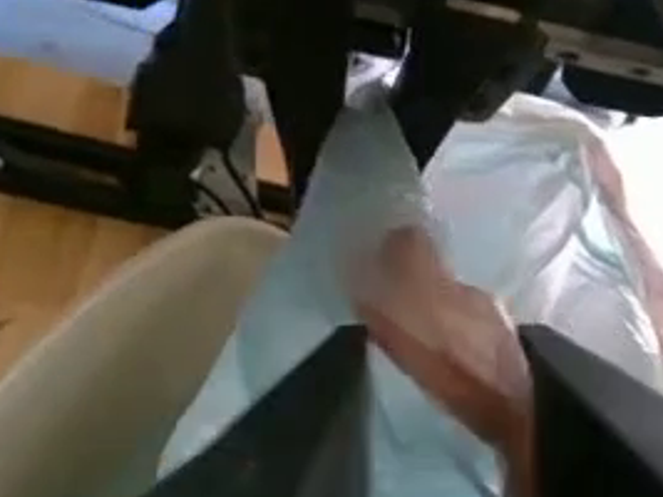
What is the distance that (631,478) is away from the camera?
7.0cm

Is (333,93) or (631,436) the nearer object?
(631,436)

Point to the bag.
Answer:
[448,364]

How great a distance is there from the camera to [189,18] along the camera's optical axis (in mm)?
571

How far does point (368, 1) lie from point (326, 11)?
17 mm

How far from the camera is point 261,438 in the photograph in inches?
2.85

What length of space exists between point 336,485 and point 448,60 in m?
0.128

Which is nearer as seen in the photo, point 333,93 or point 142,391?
point 333,93

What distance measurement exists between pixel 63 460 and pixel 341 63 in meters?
0.158

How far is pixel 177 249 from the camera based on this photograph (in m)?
0.272

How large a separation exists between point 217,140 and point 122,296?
15.27 inches

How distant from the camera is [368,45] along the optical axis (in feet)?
0.655

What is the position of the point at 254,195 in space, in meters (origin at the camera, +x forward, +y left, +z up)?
(0.716, 0.067, 0.048)

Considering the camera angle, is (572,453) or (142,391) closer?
(572,453)

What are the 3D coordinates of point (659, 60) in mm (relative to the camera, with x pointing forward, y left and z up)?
(196, -83, 47)

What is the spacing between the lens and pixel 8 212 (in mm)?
639

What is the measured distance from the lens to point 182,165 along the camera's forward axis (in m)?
0.666

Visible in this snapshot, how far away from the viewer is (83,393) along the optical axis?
258 mm
